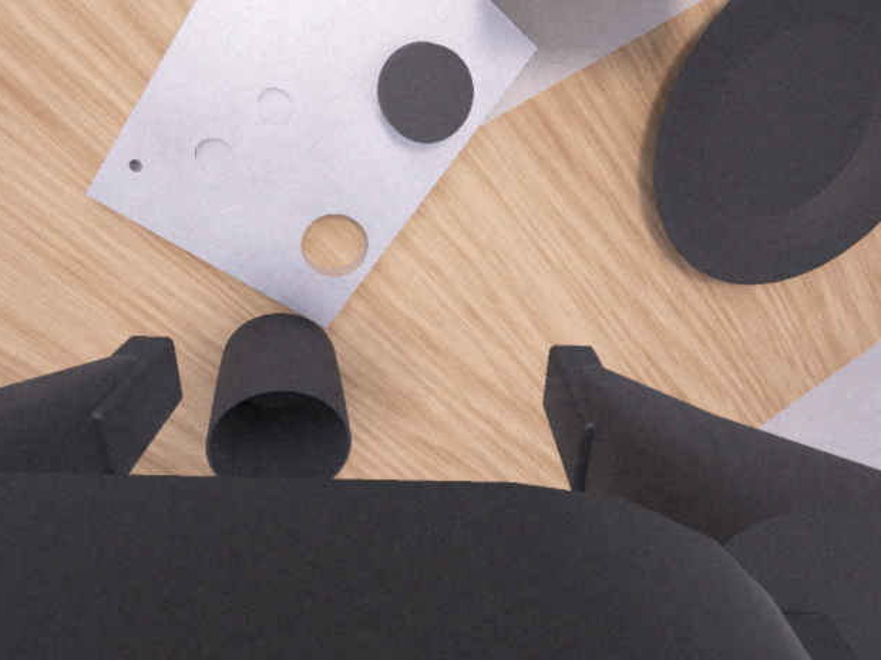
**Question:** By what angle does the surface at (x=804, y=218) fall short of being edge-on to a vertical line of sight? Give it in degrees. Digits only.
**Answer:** 70

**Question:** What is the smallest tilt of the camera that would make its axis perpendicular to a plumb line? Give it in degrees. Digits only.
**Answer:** 58

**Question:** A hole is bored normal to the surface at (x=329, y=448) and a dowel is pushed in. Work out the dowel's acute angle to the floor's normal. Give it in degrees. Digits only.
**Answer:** 90

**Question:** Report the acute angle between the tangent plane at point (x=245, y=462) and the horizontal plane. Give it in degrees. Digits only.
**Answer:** 90

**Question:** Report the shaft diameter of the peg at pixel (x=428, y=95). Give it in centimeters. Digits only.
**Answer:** 5.0

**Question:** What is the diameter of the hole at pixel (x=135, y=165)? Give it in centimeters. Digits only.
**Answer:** 0.7

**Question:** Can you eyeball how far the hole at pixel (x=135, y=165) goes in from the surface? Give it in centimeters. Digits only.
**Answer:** 1.3

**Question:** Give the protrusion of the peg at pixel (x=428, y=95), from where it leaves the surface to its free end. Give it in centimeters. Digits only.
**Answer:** 1.9

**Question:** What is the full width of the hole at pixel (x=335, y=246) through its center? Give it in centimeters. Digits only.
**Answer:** 4.1

